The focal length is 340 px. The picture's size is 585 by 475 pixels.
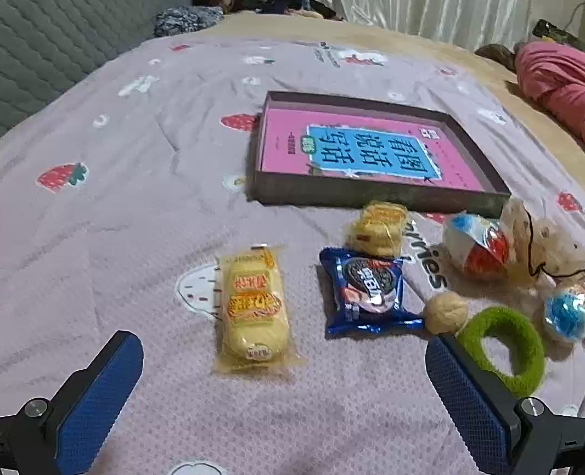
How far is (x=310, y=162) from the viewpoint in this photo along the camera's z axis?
0.397 metres

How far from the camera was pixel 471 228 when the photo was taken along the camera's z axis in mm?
256

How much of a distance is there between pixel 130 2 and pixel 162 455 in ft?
3.966

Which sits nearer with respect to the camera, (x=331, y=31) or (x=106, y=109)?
(x=106, y=109)

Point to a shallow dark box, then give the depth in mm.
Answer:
(363, 196), 341 mm

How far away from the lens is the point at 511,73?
1.199 meters

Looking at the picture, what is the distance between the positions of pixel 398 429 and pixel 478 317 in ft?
0.344

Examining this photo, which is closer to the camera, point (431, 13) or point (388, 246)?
point (388, 246)

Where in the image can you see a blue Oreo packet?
(366, 293)

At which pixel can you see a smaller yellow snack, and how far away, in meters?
(377, 230), 0.264 meters

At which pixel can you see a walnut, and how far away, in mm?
[445, 310], 220 mm

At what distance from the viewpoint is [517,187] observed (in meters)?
0.408

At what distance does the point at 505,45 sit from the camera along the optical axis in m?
2.284

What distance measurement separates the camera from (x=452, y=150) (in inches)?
18.18

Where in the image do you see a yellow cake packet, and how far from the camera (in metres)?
(253, 309), 0.211 metres

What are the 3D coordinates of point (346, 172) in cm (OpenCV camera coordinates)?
(6.3, -7.6, 39.0)

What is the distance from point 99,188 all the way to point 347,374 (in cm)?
29.9

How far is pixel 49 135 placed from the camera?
0.386m

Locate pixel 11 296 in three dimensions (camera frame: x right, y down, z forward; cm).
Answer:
(-22.8, 4.8, 20.2)

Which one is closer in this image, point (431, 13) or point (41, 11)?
point (41, 11)

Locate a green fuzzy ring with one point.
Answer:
(503, 348)

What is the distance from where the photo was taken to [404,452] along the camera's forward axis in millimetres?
161

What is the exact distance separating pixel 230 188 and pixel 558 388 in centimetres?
36.0
